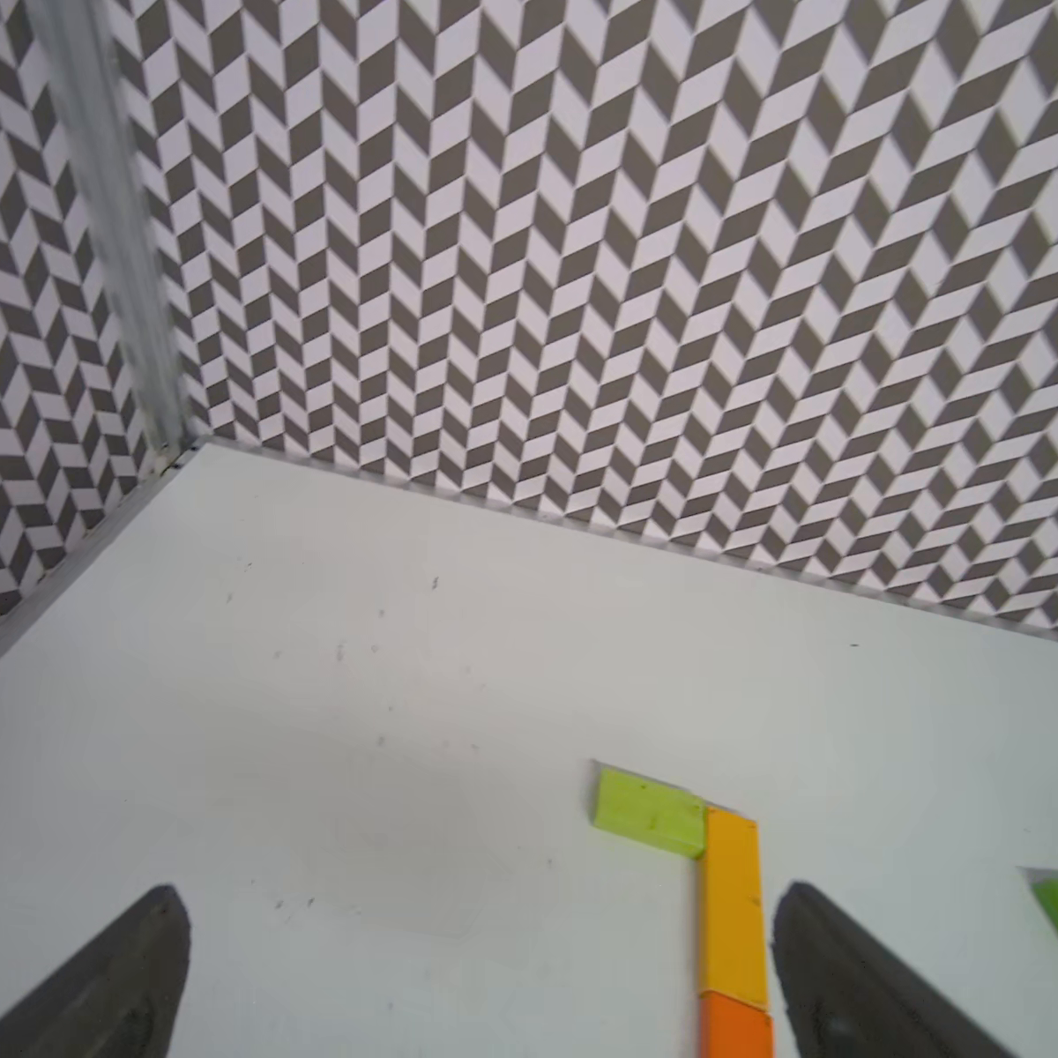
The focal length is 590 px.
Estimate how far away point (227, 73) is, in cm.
38.5
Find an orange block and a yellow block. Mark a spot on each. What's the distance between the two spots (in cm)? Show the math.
Orange block: pixel (729, 1019), depth ≈ 27.0 cm
Yellow block: pixel (734, 953), depth ≈ 28.9 cm
Gap across the image ≈ 2.1 cm
Depth gap = 28.9 - 27.0 = 1.9 cm
Distance = √(gap across the image² + depth gap²) = √(2.1² + 1.9²) = 2.8 cm
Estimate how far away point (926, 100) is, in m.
0.322
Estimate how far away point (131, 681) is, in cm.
36.5
